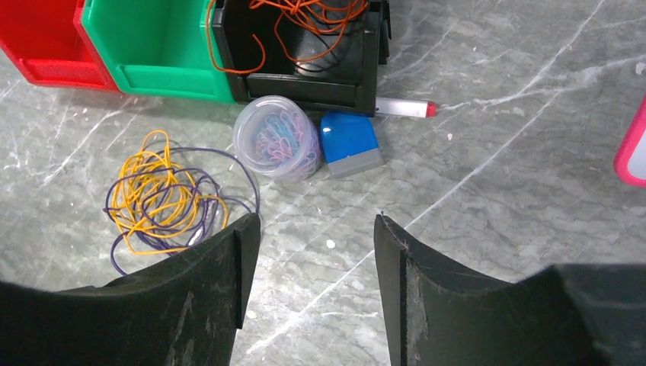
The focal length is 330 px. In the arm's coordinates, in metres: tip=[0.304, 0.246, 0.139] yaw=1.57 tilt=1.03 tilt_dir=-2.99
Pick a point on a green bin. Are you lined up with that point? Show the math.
Green bin: pixel (146, 34)
Where the gripper would land if it went straight down: (359, 225)
Error right in the image ≈ -0.199 m
Error up in the image ≈ 0.181 m
Image right, in the arm's axes = (cos(yaw), sin(yaw)) = (cos(1.57), sin(1.57)) = (0.001, 1.000)
Image up, in the arm's axes = (-sin(yaw), cos(yaw)) = (-1.000, 0.001)
Move = error right × image right + error up × image up = -0.199 × (0.001, 1.000) + 0.181 × (-1.000, 0.001) = (-0.181, -0.199) m
Goal = tip + move = (0.304, 0.246) + (-0.181, -0.199) = (0.123, 0.047) m
Distance to move = √((-0.181)² + (-0.199)²) = 0.269 m
Lined up (within 0.02 m)? 0.269 ≥ 0.02, so no
